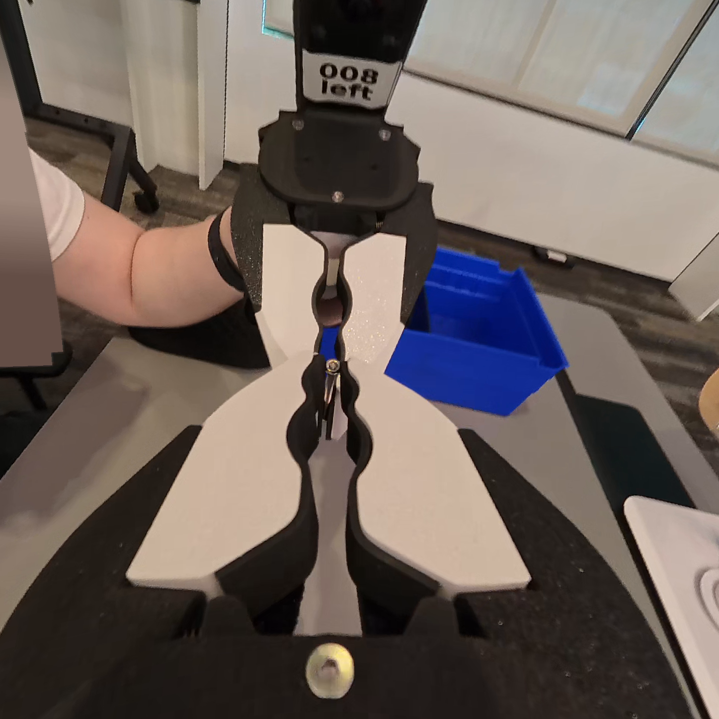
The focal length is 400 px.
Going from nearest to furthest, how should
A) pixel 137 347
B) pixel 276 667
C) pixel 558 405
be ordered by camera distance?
pixel 276 667 → pixel 137 347 → pixel 558 405

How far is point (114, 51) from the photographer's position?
2.338m

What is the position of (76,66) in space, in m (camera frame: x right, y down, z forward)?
(-1.665, -1.681, 2.384)

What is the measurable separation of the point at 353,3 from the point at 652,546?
51.0 cm

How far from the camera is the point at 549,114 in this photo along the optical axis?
264.4 centimetres

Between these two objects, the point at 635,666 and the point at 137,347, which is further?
the point at 137,347

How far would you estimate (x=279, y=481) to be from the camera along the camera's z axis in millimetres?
76

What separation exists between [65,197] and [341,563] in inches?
15.13

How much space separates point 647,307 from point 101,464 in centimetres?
336.0

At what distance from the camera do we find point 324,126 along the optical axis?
194 millimetres

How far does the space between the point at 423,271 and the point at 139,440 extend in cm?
31.1

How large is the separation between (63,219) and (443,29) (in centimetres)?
273.8

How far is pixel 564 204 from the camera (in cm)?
289.3

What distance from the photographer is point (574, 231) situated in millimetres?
3006

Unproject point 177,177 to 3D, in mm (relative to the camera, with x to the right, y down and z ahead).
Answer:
(-1142, -1095, 2507)

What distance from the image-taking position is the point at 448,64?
2499 mm

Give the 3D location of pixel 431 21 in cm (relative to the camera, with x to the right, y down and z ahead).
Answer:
(36.7, -180.2, 238.2)

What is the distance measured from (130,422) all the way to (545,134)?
117.27 inches

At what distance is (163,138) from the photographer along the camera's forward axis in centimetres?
244.9

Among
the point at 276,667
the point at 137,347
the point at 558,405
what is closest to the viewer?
the point at 276,667

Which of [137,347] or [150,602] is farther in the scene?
[137,347]

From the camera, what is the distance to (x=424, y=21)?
2.382m

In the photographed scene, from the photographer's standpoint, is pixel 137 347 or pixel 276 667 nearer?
pixel 276 667
